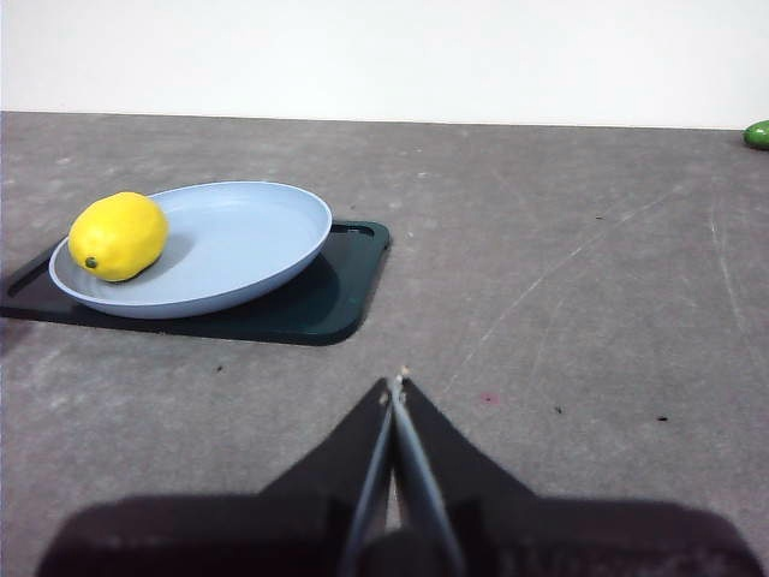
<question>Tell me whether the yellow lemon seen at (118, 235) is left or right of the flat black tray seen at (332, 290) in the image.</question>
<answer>Left.</answer>
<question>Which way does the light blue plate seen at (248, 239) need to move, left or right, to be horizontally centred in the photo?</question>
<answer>Right.</answer>
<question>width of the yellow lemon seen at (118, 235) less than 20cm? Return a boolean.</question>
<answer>True</answer>
